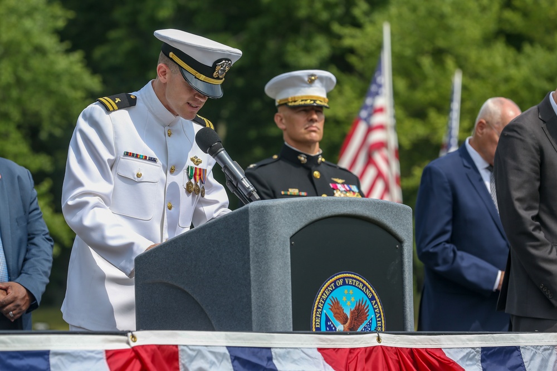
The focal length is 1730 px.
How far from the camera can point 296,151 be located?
1096 cm

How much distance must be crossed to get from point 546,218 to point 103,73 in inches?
1574

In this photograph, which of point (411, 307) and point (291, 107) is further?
point (291, 107)

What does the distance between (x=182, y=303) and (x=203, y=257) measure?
0.24 m

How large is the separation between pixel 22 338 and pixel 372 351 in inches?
48.9

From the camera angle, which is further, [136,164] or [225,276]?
[136,164]

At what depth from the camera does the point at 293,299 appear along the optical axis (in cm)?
524

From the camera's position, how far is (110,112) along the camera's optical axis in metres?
6.80

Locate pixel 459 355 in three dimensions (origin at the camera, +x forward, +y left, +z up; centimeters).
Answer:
(582, -61, -57)

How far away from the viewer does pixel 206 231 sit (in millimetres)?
5328

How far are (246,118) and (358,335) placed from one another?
129ft

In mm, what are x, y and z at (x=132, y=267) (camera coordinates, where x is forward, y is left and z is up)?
(6082, 513, -290)

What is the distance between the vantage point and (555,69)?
109 feet

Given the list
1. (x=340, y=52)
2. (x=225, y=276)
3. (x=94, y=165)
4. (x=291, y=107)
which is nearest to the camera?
(x=225, y=276)

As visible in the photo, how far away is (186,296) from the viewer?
5504mm

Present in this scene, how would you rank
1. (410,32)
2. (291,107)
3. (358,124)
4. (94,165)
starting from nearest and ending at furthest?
(94,165) < (291,107) < (358,124) < (410,32)

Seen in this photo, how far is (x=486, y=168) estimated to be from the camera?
10.6m

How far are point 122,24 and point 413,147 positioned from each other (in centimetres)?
1128

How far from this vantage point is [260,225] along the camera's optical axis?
5.07 metres

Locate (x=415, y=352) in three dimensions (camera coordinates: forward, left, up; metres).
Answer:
(5.65, -0.45, -0.55)

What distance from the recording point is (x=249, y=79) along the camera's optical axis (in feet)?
145

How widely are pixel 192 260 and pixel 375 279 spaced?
619mm

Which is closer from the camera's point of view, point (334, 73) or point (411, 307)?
point (411, 307)
